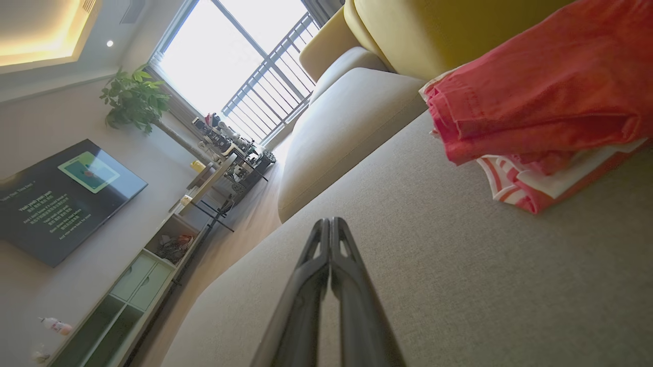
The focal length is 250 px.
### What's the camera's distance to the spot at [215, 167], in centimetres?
270cm

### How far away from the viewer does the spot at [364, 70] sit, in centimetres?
113cm

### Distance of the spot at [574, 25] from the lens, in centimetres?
17cm

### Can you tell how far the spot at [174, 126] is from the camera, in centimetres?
337cm

